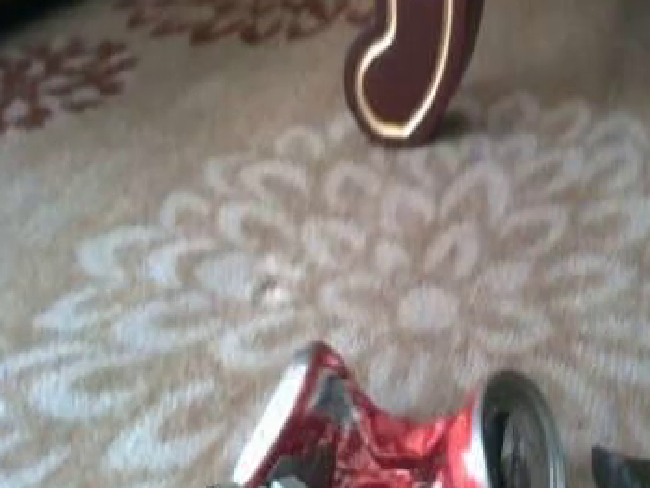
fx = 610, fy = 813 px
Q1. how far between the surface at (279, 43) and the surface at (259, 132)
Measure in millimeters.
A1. 162 mm

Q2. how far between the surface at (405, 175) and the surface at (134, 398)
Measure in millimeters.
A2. 194 mm

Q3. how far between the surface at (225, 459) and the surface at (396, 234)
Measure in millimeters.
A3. 144 mm

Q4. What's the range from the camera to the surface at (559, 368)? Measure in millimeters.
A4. 258 mm

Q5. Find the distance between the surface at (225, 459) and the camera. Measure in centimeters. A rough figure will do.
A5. 26 cm

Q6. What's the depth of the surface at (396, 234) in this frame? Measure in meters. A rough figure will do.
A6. 0.35 m

